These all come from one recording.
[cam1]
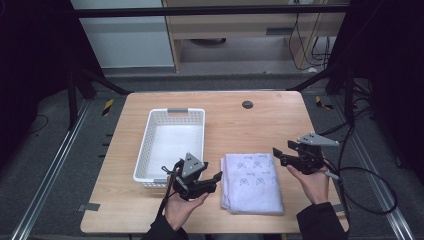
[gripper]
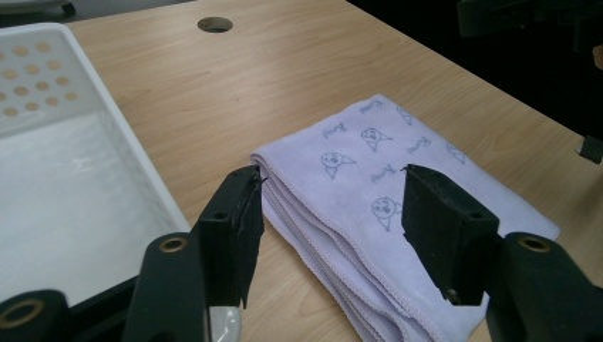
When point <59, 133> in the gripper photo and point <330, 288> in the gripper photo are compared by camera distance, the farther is point <59, 133> in the gripper photo.
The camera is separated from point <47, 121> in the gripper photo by twenty-eight centimetres.
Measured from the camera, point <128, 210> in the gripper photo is twenty-four centimetres away.
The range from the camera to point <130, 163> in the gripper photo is twenty-two centimetres.
